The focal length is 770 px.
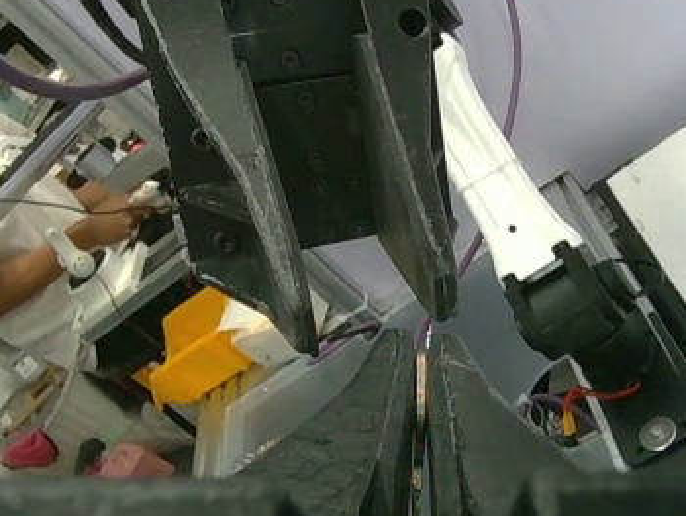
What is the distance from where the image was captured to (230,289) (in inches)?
8.42

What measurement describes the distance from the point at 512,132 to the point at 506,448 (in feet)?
2.60

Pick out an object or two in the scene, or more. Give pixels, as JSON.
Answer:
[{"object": "silver key", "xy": [422, 420]}]

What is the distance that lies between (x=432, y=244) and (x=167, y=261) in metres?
1.34

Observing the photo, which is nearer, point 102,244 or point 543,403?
point 543,403

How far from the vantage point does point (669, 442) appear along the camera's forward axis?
1.859 ft

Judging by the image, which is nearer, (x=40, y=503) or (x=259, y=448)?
(x=40, y=503)

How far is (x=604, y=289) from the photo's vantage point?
56.2 cm

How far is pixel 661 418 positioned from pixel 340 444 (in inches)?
22.20

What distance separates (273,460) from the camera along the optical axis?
86mm

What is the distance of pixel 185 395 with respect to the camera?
3.607ft

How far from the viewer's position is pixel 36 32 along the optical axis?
0.74m

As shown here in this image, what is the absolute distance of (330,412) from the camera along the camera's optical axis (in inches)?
3.95

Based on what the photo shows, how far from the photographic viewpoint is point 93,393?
275.2cm

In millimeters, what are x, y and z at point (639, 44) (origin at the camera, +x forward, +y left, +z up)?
(785, -315, 227)

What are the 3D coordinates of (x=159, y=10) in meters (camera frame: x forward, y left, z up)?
(0.195, 0.044, 0.061)

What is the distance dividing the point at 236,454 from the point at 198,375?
15.4 centimetres

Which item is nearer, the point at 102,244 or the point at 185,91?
the point at 185,91
